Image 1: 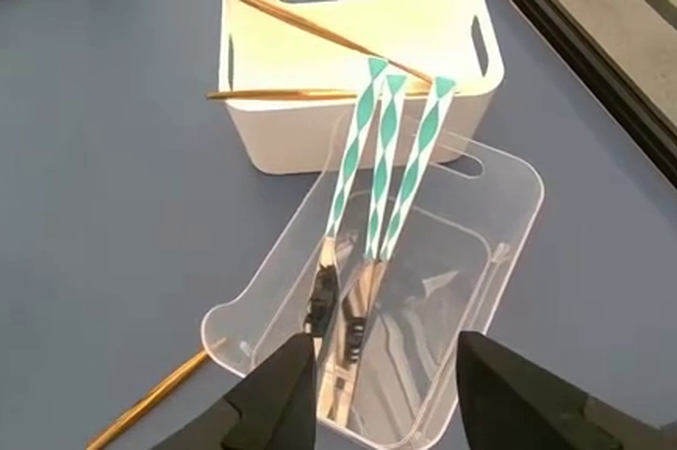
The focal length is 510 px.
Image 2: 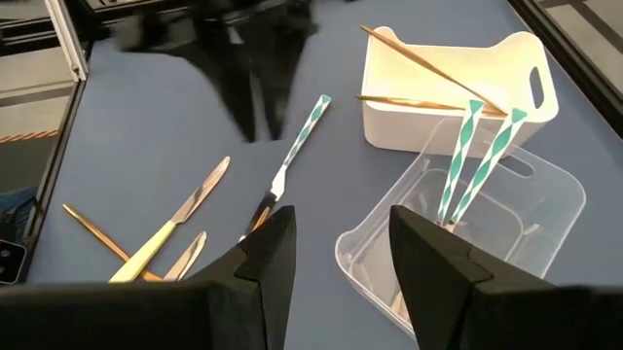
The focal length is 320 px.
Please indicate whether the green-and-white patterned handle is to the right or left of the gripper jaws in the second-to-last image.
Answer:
right
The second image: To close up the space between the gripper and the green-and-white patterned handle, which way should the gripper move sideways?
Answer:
right
